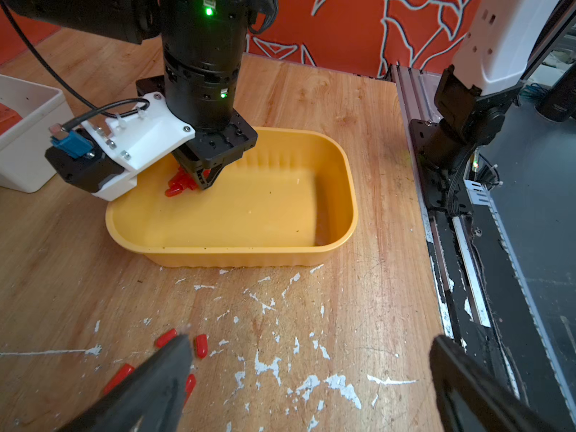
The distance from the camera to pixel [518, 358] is 24.8 cm.
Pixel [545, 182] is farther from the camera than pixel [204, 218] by 7.8 cm.
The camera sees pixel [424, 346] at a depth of 25.2 cm.
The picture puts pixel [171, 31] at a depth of 16.7 cm.
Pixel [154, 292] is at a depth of 26.6 cm.
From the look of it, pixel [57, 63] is 45.9 cm from the camera.
